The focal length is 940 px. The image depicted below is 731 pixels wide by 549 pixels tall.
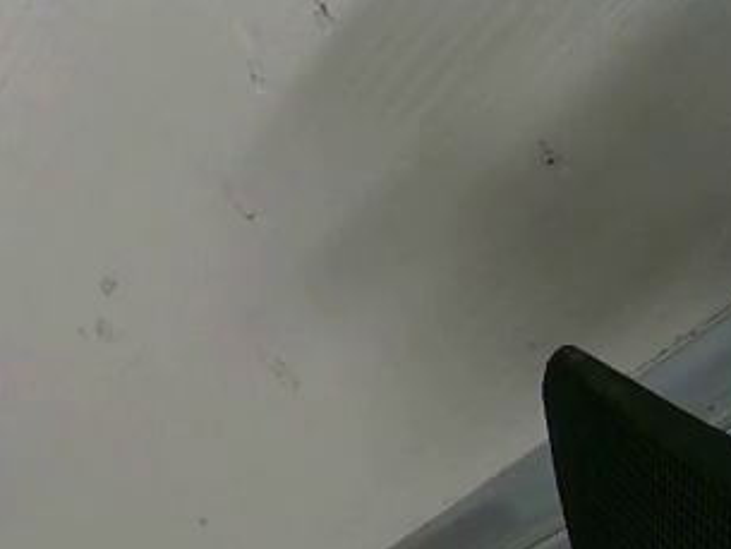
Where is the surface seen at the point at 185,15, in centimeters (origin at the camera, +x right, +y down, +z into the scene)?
(-3.9, -5.6, 20.0)

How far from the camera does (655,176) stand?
187mm

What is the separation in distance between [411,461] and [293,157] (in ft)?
0.278

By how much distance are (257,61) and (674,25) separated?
84mm

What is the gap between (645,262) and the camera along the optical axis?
19.6 centimetres

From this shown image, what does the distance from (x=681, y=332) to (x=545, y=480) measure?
0.053 m

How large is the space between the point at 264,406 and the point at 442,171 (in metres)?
0.085

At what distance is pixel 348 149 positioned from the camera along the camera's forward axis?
204mm

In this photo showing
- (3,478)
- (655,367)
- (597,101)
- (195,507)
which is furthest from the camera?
(3,478)

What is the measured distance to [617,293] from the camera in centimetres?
20.2

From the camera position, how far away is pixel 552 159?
0.629 ft

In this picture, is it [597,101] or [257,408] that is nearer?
[597,101]

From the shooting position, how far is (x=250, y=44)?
0.653 ft

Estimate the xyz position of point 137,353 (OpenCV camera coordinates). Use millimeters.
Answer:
(-62, 21, 252)

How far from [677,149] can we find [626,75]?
18mm

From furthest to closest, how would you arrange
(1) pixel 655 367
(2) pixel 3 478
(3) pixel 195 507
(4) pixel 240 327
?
(2) pixel 3 478
(3) pixel 195 507
(4) pixel 240 327
(1) pixel 655 367

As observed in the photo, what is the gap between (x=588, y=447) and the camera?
12.7 centimetres

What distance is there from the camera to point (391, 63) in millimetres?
192

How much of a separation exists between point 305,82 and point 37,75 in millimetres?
69

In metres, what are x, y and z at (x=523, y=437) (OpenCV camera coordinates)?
(0.037, 0.039, 0.227)

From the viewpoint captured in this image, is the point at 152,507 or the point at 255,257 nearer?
the point at 255,257

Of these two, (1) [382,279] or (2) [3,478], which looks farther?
(2) [3,478]

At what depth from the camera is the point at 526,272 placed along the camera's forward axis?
0.205m
